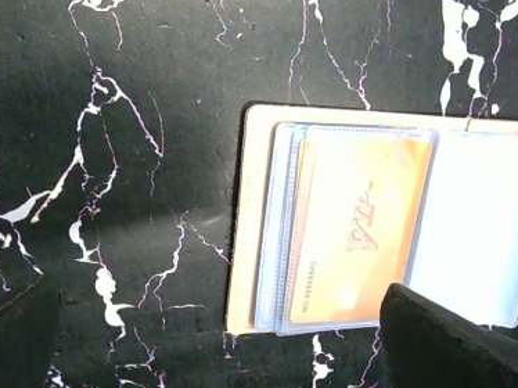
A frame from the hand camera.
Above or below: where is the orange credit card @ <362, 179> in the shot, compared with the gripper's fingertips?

above

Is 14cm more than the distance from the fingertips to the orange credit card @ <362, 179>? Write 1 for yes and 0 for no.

1

